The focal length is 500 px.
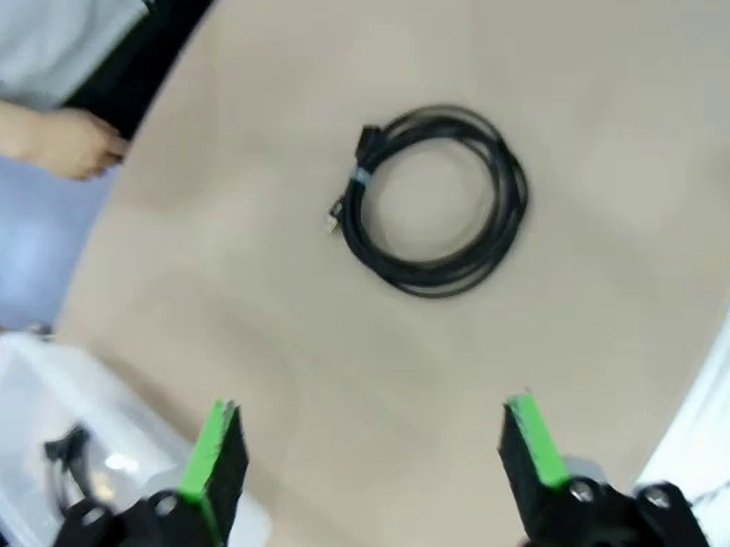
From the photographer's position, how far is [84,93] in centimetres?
53.5

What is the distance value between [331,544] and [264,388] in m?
0.163

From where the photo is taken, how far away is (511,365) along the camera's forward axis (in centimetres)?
39.8

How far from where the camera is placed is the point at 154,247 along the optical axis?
0.480 m

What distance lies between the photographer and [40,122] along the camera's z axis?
0.492 meters

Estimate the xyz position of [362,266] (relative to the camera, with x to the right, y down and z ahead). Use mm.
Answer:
(-2, -6, 431)

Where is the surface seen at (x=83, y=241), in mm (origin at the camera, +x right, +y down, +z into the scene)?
(-1012, -118, 1586)

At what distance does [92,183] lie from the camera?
1.592 metres

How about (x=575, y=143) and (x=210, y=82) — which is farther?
(x=210, y=82)

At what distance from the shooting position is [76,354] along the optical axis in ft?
1.471

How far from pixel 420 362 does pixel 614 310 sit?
17.2cm

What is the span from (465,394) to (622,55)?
0.345 meters

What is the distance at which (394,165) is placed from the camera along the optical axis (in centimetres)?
43.1

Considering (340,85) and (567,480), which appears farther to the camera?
(340,85)

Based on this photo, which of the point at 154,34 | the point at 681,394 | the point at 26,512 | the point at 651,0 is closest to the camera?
the point at 681,394

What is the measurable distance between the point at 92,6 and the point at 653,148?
0.598m

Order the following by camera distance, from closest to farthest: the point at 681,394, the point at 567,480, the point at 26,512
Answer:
the point at 567,480 → the point at 681,394 → the point at 26,512

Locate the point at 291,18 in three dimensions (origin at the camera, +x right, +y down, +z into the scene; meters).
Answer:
(-0.077, -0.265, 0.466)

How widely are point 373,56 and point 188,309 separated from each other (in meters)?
0.302

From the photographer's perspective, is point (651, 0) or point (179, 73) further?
point (179, 73)

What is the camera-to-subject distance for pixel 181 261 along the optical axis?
0.471 m

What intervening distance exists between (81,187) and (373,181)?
62.63 inches

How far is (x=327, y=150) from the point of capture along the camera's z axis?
17.55 inches
